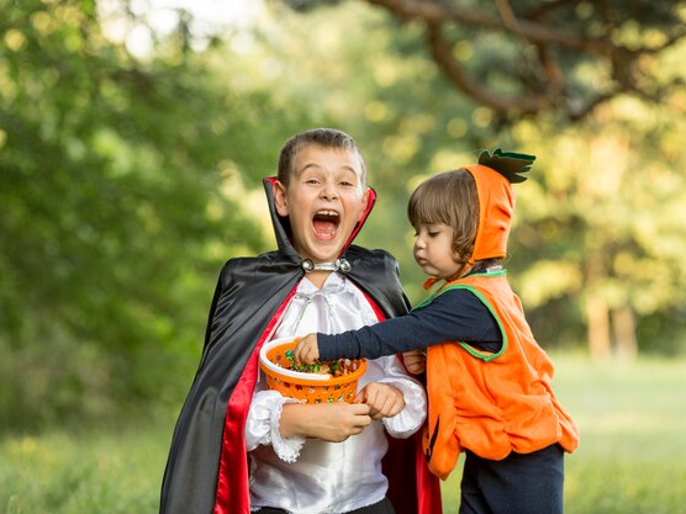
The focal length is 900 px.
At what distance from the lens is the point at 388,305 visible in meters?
3.37

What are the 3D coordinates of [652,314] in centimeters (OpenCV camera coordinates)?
(948, 178, 2736)

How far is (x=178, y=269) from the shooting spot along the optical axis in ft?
25.5

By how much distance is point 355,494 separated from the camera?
3.13m

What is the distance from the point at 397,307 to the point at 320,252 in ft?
1.35

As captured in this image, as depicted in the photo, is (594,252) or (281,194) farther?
(594,252)

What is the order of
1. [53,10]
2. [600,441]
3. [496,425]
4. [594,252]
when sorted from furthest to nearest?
[594,252], [600,441], [53,10], [496,425]

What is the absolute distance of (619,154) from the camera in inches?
921

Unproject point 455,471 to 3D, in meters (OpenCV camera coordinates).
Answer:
(0.84, 1.59, 6.63)

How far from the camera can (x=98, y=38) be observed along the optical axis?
6.87 metres

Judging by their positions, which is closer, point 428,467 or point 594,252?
point 428,467

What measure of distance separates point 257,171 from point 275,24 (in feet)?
4.71

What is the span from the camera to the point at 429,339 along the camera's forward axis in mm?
2934

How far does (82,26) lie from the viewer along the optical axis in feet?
18.7

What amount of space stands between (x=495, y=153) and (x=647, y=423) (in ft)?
31.5

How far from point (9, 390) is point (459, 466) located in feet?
16.1

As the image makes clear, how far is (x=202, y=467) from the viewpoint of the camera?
9.77ft

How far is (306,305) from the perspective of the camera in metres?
3.26

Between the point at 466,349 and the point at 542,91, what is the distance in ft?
20.4

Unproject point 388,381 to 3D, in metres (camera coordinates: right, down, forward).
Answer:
(0.16, 0.44, 3.16)

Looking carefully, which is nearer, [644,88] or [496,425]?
[496,425]

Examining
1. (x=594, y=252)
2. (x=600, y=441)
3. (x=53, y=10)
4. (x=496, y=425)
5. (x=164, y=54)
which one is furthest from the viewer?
(x=594, y=252)

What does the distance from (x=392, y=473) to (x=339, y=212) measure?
1.05 m
